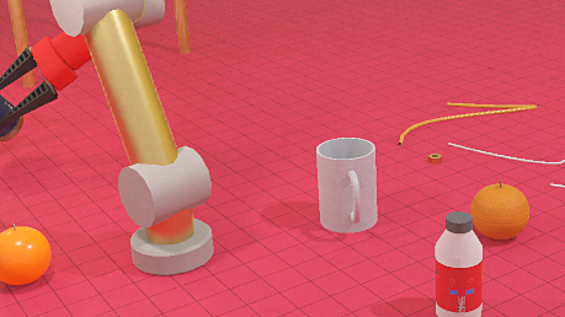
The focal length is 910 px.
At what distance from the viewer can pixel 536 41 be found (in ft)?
6.820

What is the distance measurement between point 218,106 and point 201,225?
594 millimetres

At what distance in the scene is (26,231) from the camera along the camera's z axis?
118.0 cm

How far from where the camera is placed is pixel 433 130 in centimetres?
160.2

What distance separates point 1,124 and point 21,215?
0.216 m

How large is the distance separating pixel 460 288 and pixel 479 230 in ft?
0.670

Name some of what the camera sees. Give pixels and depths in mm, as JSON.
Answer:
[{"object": "bottle", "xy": [458, 270], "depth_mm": 1015}]

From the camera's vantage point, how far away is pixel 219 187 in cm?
144.0

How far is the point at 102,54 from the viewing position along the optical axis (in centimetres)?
115.6

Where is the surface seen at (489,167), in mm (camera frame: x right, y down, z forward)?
(330, 15, 1439)

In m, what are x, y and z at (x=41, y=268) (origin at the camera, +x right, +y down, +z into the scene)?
(-0.311, 0.142, 1.178)

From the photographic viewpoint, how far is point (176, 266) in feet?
3.881

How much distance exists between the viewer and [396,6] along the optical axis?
2.474 m

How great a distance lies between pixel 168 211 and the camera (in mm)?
1163

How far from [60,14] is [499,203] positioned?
2.035ft
